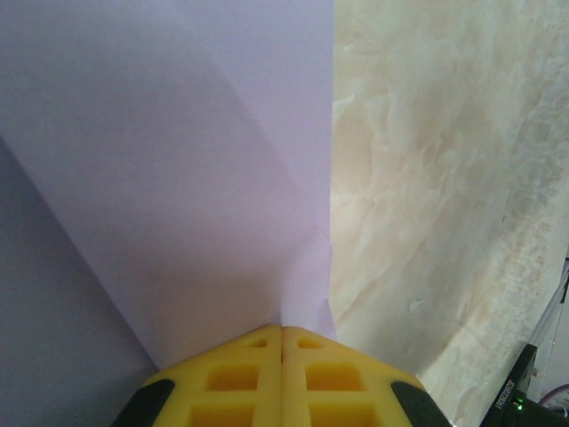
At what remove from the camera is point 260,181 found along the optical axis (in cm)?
8.0

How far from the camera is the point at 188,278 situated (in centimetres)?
7.2

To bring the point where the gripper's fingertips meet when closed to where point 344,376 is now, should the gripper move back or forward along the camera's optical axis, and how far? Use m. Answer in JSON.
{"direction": "back", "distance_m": 0.022}

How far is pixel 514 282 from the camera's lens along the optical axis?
0.944ft

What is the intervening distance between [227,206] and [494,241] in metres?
0.210

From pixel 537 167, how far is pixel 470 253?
0.118 meters

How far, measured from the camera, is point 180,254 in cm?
7.0

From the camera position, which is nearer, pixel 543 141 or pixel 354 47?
pixel 354 47

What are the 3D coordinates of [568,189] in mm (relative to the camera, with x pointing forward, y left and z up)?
(368, -308, 29)

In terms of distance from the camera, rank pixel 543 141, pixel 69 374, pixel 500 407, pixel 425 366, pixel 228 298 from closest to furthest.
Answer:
pixel 69 374, pixel 228 298, pixel 425 366, pixel 543 141, pixel 500 407

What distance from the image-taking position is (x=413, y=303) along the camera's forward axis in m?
0.154

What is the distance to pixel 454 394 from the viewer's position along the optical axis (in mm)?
236

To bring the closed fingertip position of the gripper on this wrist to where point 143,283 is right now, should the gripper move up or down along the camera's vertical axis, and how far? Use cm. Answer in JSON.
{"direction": "up", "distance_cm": 2.2}

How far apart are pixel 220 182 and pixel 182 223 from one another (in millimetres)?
11

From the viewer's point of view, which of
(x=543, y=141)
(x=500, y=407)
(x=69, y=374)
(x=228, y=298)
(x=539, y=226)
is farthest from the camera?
(x=500, y=407)

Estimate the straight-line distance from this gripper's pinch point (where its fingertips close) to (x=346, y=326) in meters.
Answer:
0.034

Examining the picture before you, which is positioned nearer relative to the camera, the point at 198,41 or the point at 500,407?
the point at 198,41

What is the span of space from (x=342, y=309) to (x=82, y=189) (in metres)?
0.087

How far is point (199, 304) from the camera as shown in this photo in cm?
7.5

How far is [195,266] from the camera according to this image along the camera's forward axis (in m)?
0.073

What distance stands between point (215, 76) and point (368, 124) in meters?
0.053

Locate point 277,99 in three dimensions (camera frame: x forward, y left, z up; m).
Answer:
(0.078, 0.000, 0.026)

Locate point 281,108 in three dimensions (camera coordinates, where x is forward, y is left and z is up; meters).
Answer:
(0.079, -0.001, 0.024)

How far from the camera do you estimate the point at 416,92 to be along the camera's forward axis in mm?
117

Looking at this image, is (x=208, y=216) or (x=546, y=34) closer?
(x=208, y=216)

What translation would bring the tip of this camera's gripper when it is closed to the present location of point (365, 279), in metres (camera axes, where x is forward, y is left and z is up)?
(0.027, -0.029, 0.012)
